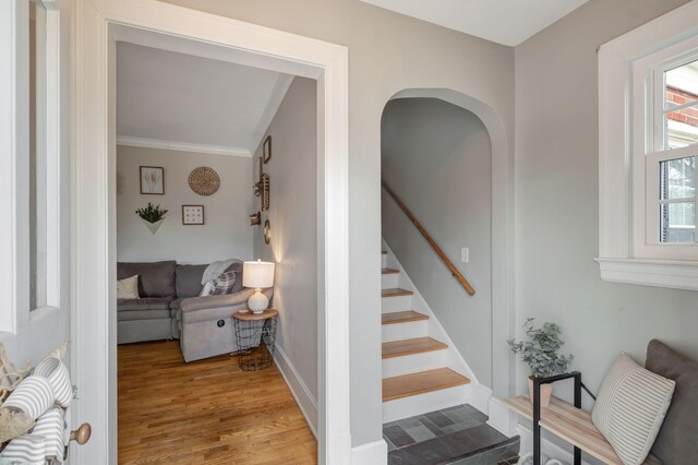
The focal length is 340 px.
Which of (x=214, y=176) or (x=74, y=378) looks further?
(x=214, y=176)

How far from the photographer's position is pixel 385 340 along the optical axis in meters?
2.83

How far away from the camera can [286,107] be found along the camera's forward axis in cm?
302

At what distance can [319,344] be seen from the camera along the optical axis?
72.3 inches

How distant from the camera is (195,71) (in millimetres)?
2803

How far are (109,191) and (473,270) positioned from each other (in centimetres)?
226

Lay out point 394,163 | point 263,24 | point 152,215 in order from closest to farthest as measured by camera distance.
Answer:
point 263,24 < point 394,163 < point 152,215

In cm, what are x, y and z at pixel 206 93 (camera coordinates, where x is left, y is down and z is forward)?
(137, -134, 325)

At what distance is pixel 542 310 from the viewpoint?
2039 mm

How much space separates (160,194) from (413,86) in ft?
14.4

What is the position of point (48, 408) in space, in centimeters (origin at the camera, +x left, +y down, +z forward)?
(57, 33, 63)

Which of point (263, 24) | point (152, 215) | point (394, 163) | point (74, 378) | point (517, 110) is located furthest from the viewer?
point (152, 215)

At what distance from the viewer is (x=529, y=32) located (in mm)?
2041

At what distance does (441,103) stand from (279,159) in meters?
1.58

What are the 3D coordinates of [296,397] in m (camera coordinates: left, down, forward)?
(0.42, 1.32, 2.68)

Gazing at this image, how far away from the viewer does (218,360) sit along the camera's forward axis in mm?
3561

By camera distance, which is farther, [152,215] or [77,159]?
[152,215]

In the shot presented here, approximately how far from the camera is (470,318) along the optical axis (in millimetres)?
2525

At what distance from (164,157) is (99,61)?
404cm

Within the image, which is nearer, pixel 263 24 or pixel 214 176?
pixel 263 24

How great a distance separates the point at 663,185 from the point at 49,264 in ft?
7.84

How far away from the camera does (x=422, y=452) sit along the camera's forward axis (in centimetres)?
199

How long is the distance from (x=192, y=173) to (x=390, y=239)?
3.30 metres
